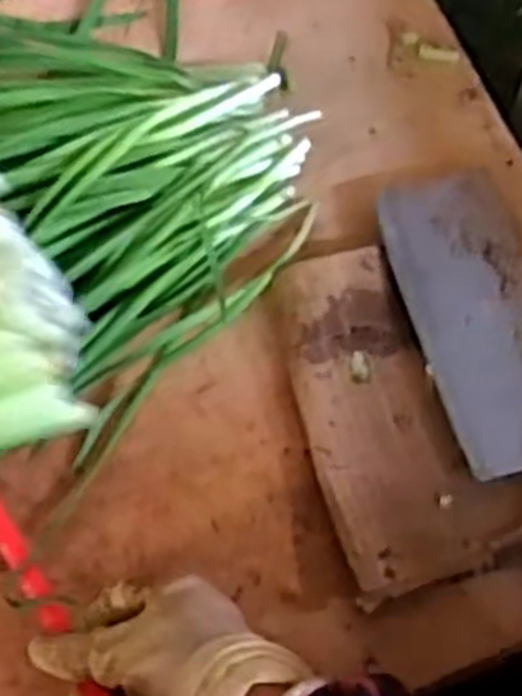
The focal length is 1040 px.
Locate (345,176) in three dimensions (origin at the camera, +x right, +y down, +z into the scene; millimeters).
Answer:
(47, -93, 589)

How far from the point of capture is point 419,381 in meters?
0.540

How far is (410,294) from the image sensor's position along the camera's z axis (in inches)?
21.57

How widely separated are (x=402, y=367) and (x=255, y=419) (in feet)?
0.267

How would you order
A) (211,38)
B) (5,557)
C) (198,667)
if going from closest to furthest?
1. (198,667)
2. (5,557)
3. (211,38)

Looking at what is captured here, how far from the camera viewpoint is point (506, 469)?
510mm

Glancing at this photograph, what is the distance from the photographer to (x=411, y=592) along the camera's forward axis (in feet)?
1.654

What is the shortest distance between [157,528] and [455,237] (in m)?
0.220

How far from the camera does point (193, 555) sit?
513mm

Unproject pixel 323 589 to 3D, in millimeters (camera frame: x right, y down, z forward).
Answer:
(32, 122, 511)

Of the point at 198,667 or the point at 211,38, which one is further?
the point at 211,38

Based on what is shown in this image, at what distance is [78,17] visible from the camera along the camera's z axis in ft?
2.060

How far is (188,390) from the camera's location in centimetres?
54.3

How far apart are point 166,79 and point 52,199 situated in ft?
0.380

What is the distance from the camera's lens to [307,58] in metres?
0.625

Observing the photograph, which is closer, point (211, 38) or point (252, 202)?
point (252, 202)

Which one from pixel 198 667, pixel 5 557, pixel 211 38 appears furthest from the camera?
pixel 211 38

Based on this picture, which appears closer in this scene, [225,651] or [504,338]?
[225,651]

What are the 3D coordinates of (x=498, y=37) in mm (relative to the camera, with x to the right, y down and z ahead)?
(187, -241, 849)

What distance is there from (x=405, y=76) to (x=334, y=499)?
0.259m

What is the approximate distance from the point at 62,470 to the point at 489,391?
0.220 m

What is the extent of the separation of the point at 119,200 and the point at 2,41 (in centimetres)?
15.7

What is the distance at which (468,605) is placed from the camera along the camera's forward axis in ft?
1.655
